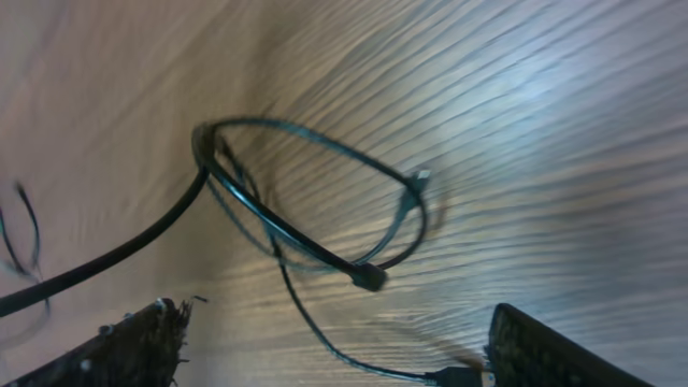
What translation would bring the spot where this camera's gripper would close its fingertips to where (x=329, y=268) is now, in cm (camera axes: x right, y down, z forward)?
(-0.9, 2.7, 18.6)

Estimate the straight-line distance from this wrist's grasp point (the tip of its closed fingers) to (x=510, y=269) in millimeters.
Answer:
157

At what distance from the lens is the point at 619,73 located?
17.4cm

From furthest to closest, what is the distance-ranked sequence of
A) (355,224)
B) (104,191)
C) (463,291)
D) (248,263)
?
(104,191), (248,263), (355,224), (463,291)

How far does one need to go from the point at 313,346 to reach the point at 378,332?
0.069 metres

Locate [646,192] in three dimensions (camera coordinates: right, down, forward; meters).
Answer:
(0.155, 0.001, 0.175)

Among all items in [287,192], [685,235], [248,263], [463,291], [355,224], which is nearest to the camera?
[685,235]

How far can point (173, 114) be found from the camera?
0.352 metres

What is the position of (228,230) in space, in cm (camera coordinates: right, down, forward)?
(-10.8, 3.7, 33.5)

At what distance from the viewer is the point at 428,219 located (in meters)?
0.234

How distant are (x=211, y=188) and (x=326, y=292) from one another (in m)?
0.152

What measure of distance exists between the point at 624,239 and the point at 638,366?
0.070m

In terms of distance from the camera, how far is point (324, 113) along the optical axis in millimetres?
263

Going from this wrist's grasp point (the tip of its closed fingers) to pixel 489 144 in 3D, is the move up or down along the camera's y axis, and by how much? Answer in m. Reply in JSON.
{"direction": "up", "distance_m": 0.063}

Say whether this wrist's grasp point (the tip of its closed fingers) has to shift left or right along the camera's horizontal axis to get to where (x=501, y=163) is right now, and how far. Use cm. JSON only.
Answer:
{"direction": "right", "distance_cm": 9.6}

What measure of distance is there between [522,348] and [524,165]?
14.7 cm

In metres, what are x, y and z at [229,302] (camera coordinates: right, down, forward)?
(-0.112, 0.111, 0.349)

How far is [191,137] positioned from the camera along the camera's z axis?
13.48 inches

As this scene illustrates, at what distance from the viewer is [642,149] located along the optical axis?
0.173 m

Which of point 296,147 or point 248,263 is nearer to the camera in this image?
point 296,147

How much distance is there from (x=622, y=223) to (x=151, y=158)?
1.354ft

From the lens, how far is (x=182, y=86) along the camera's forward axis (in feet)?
1.114

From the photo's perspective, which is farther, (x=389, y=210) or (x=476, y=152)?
(x=389, y=210)

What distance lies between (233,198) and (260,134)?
6.8cm

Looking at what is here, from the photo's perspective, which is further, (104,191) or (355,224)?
(104,191)

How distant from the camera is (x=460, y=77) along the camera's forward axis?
8.32 inches

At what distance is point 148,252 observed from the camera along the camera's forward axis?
0.410 m
